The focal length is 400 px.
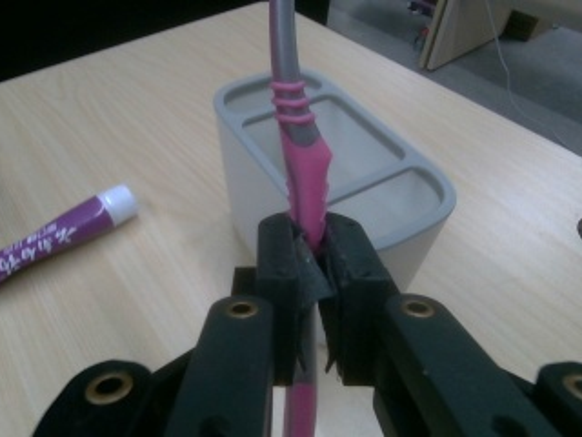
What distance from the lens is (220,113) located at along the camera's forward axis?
228mm

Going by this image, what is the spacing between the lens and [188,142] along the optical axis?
0.385 meters

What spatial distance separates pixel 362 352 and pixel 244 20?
57.6 cm

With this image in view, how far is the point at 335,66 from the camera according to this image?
0.489 meters

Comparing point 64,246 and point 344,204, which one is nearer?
point 344,204

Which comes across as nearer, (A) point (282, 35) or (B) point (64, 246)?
(A) point (282, 35)

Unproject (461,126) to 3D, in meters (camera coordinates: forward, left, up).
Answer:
(0.423, -0.177, 0.096)

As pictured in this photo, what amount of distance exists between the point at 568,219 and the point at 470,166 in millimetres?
90

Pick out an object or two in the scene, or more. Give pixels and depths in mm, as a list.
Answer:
- toothbrush (297, 144): 91 mm

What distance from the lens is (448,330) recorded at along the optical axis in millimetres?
66

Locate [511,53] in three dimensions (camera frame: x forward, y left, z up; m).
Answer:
(1.835, -0.995, 0.745)

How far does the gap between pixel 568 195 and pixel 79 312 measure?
0.417 m

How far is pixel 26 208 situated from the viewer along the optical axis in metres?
0.322

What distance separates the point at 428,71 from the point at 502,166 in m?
1.493

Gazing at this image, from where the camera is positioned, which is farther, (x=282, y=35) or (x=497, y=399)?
(x=282, y=35)

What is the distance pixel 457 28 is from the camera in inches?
63.49

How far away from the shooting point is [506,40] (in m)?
1.915

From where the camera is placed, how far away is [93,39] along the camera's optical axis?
2.002 feet
